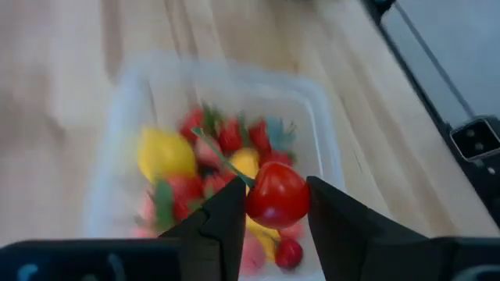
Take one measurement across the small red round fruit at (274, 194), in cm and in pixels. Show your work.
Actual span ≈ 2.3 cm
Edges: (254, 185), (308, 210)
Span in the image = √((308 - 254)² + (210 - 185)²) = 60 px
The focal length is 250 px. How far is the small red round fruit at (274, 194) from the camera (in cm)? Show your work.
Distance = focal length · actual span / span in the image = 250 · 2.3 / 60 = 9.6 cm
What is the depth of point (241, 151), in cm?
24.0
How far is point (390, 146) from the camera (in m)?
0.320
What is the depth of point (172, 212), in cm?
19.7
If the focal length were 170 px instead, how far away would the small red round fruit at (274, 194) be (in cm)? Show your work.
Distance = focal length · actual span / span in the image = 170 · 2.3 / 60 = 6.5 cm
